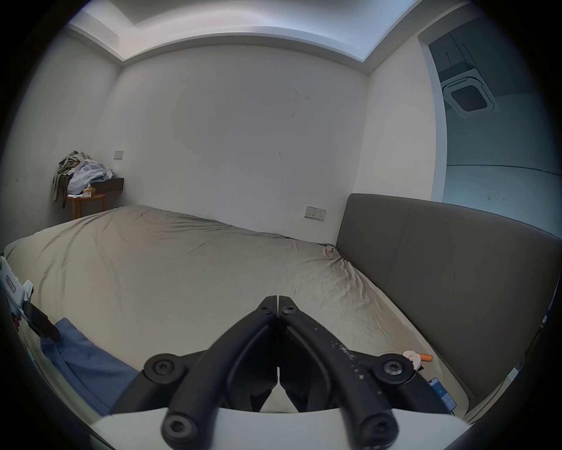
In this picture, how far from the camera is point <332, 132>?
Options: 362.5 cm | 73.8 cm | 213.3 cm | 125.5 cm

125.5 cm

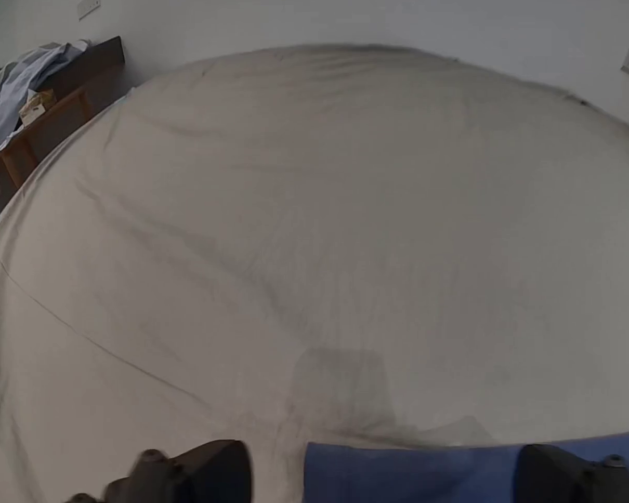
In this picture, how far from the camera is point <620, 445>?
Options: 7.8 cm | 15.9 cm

7.8 cm

